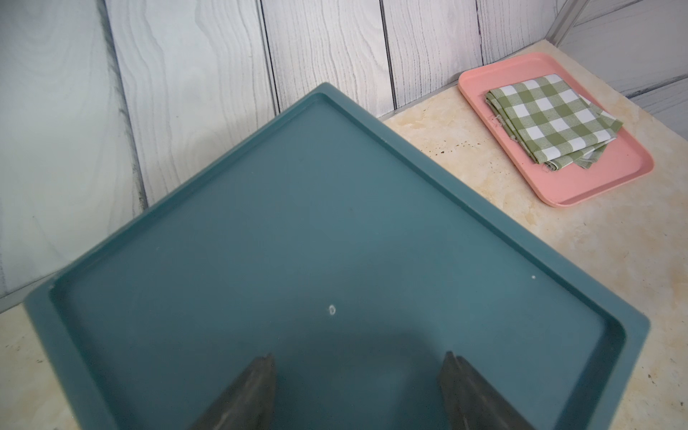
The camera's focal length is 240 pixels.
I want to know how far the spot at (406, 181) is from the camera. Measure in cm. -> 13.3 cm
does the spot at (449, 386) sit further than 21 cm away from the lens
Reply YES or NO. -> NO
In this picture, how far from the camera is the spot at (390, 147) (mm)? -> 138 mm
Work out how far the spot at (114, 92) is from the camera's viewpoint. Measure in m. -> 0.242 m
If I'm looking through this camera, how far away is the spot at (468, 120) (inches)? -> 17.7 in
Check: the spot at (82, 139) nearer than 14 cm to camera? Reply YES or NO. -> NO
